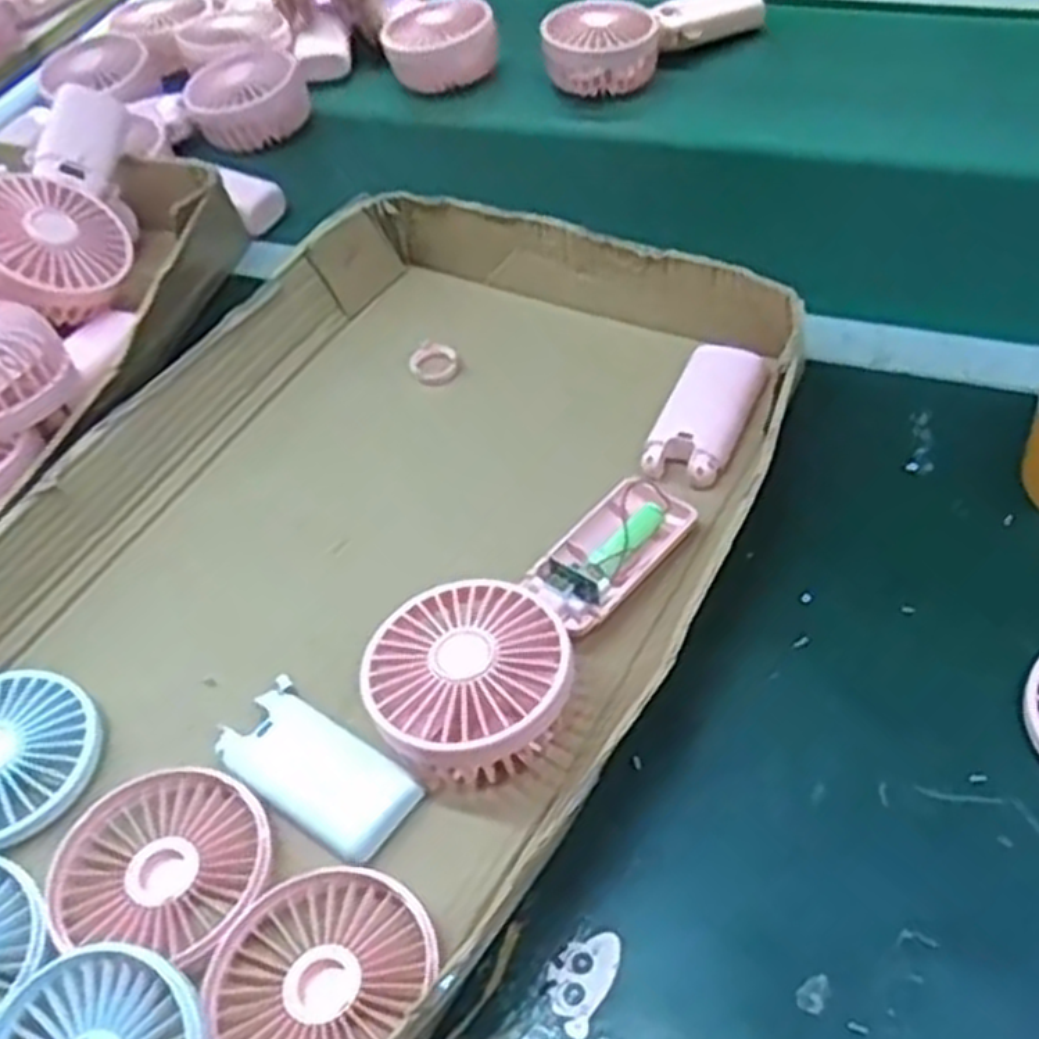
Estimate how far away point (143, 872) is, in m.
0.44
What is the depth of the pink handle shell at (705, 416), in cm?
57.1
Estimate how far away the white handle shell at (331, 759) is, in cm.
46.6
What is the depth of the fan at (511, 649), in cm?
49.3
